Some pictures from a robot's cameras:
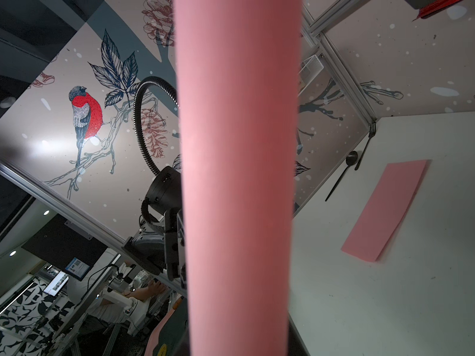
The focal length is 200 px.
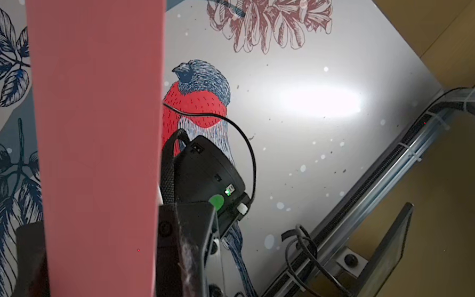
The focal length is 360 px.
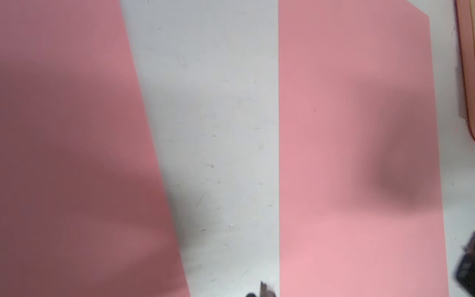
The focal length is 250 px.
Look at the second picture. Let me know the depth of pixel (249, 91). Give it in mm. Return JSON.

{"value_mm": 701}

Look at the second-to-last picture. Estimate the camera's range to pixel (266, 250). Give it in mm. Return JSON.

{"value_mm": 751}

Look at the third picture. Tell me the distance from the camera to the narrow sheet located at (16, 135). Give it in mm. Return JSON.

{"value_mm": 99}

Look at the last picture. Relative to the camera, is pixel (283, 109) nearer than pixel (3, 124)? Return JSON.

{"value": false}

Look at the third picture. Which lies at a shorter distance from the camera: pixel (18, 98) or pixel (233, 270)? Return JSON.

{"value": "pixel (18, 98)"}

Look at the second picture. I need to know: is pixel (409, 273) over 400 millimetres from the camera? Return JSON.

{"value": true}

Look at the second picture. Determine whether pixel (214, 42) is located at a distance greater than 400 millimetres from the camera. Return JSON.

{"value": true}

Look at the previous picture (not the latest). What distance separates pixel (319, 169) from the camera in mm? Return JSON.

{"value_mm": 767}

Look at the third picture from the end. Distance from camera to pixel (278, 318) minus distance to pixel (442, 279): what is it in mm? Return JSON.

{"value_mm": -300}

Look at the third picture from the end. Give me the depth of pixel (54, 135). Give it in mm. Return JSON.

{"value_mm": 640}

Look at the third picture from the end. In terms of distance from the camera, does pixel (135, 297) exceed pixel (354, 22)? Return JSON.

{"value": true}

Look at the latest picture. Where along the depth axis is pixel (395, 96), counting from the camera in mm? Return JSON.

{"value_mm": 221}

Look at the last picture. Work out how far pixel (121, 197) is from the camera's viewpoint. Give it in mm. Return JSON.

{"value_mm": 112}

